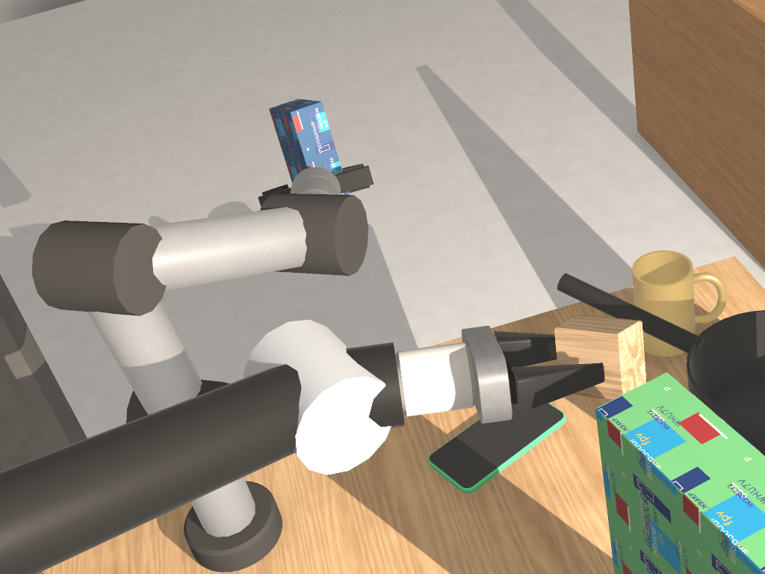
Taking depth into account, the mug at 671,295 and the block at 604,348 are 0.342 meters apart.
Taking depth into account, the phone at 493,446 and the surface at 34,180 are 2.823 meters apart.
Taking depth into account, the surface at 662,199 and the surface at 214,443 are 2.164 meters apart.
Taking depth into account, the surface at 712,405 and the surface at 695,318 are 0.220 meters apart.
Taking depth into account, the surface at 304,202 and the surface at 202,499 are 0.323 meters apart.
